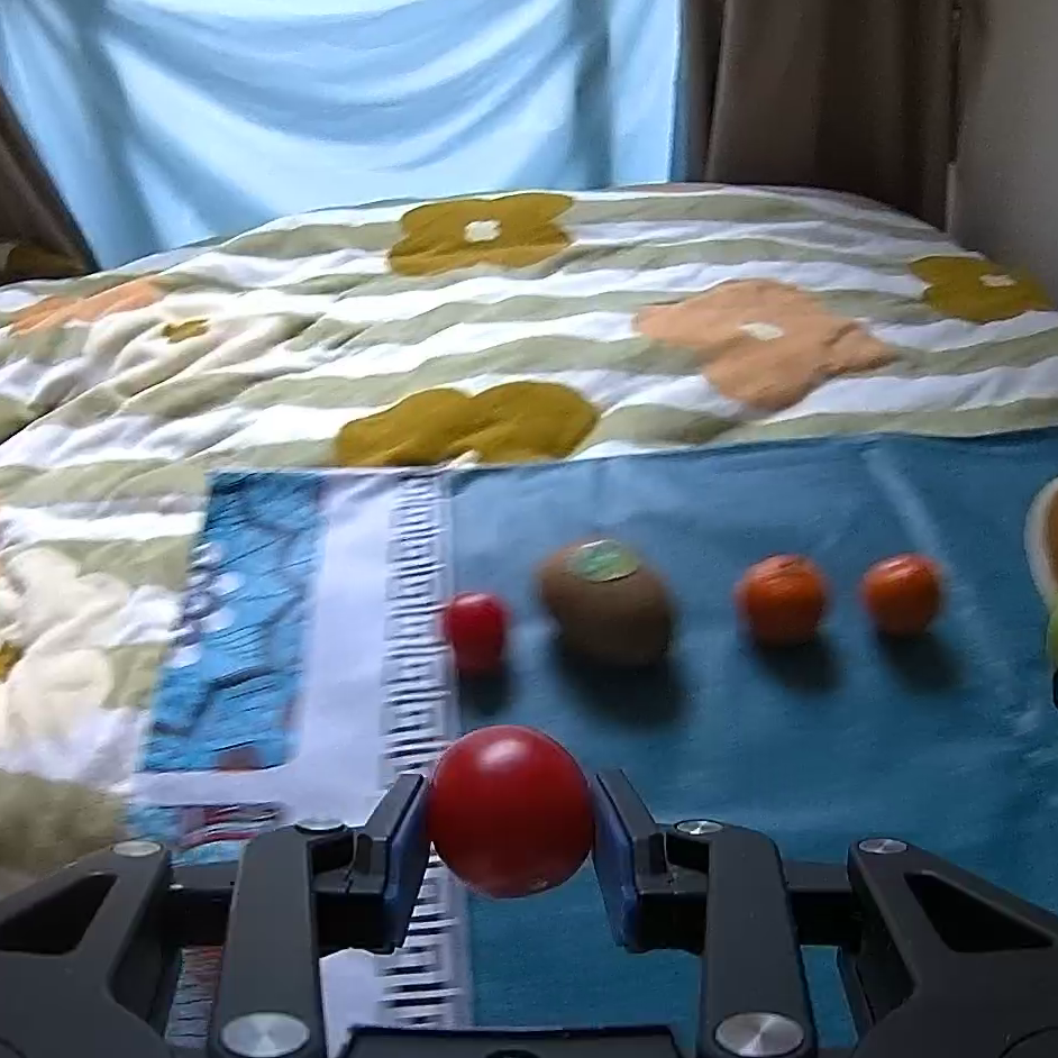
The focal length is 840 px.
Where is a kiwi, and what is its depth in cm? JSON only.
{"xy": [604, 599], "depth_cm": 32.6}
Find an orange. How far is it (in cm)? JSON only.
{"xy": [780, 593], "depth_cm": 33.2}
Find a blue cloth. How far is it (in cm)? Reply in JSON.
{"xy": [218, 76], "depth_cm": 127.1}
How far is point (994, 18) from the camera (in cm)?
100.6
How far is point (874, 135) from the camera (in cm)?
131.9
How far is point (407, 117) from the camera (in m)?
1.391
